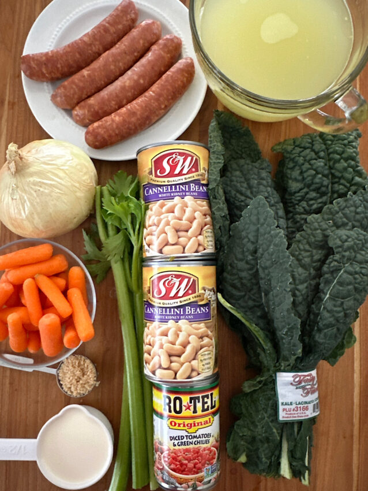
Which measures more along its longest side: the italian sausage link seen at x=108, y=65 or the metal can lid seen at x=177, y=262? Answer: the italian sausage link
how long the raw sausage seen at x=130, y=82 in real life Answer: ~14.1 centimeters
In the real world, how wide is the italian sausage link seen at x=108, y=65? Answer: ~2.9 centimeters
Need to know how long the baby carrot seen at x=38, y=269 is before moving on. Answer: ~6.4 centimeters
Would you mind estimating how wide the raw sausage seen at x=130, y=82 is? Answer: ~2.7 centimeters
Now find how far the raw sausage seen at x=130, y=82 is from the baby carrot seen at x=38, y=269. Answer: ~22.1 centimeters
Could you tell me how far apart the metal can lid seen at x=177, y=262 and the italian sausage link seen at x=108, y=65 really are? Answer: ~23.8 centimeters
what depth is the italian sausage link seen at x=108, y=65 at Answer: ~67.1 centimeters
